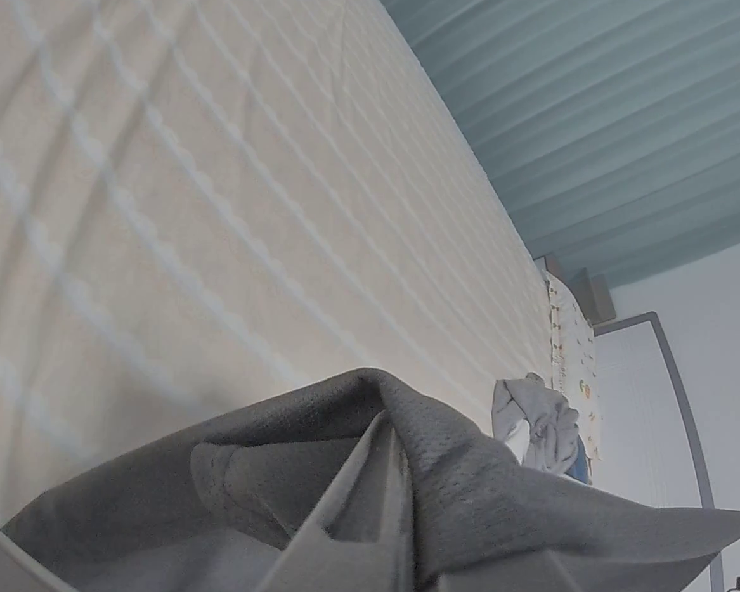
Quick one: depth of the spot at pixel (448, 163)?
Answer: around 86.0 centimetres
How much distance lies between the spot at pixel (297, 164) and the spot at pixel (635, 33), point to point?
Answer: around 149.8 centimetres
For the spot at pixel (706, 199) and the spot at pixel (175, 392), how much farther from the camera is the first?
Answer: around 83.8 centimetres
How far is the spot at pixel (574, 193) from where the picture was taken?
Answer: around 135.6 centimetres
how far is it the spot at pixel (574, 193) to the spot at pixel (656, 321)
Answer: around 75.6 centimetres
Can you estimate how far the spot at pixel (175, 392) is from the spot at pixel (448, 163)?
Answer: around 85.1 centimetres
